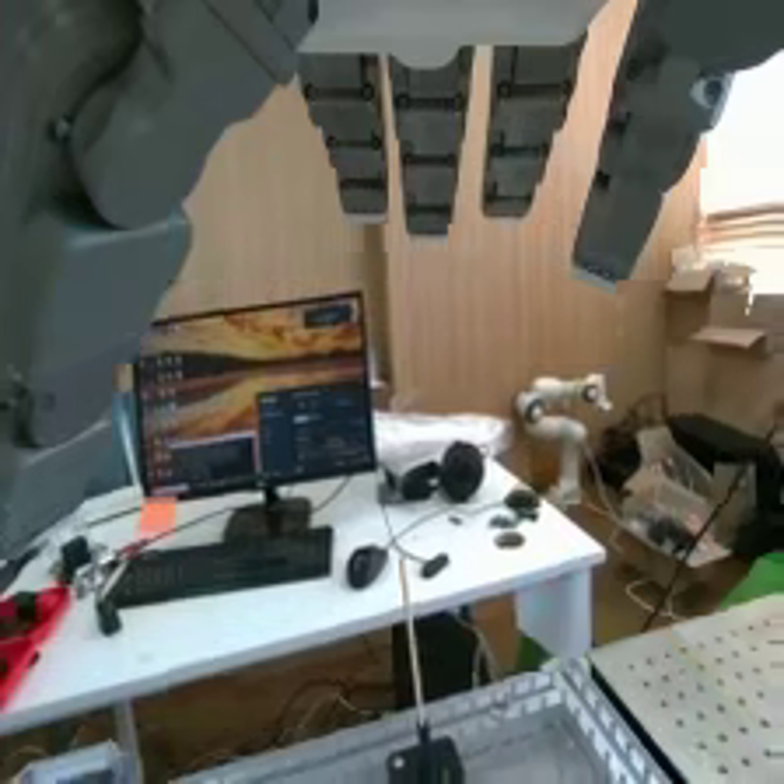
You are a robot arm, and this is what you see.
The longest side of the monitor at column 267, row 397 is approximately 0.532 m.
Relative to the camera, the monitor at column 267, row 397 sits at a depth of 1.117 m.
